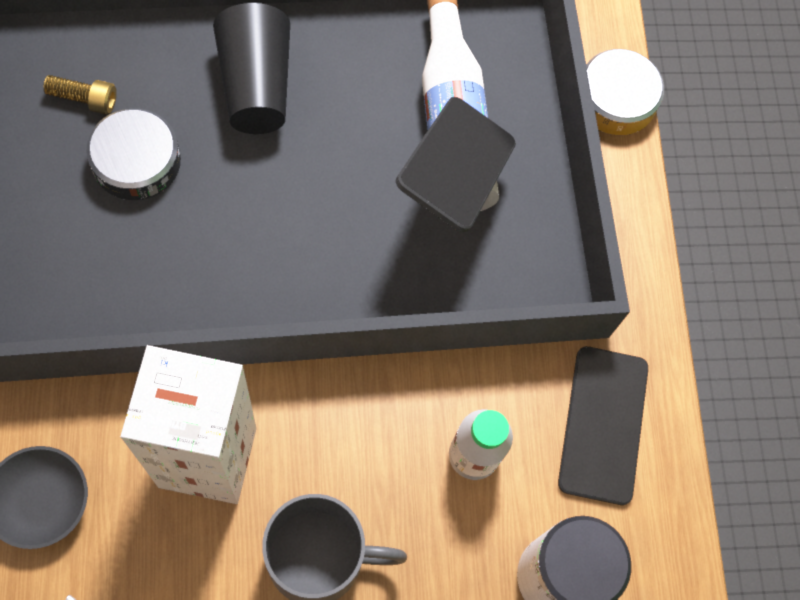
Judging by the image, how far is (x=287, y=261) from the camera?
1.045m

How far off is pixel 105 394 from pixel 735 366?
1.308 m

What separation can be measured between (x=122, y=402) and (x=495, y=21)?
1.794 ft

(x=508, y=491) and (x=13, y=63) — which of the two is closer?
(x=508, y=491)

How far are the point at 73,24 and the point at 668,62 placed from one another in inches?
54.50

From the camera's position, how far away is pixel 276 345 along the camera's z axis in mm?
967

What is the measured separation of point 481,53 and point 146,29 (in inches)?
13.58

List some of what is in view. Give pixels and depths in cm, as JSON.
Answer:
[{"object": "bottle", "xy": [480, 444], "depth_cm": 90.2}, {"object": "can", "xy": [575, 562], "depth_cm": 86.1}]

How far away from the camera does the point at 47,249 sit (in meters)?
1.032

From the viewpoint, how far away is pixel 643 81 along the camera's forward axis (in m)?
1.104

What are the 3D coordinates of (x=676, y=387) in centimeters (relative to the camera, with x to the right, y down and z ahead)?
(26.0, 8.2, 103.2)

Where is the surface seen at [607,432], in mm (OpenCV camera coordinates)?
(190, 121, 1004)

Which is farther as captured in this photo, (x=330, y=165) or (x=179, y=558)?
(x=330, y=165)

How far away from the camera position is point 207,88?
1.103 metres

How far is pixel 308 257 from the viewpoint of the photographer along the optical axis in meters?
1.048

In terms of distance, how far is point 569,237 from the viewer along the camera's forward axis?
1.075 meters

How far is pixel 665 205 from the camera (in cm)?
109.7

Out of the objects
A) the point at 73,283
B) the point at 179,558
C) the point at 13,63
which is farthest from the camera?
the point at 13,63
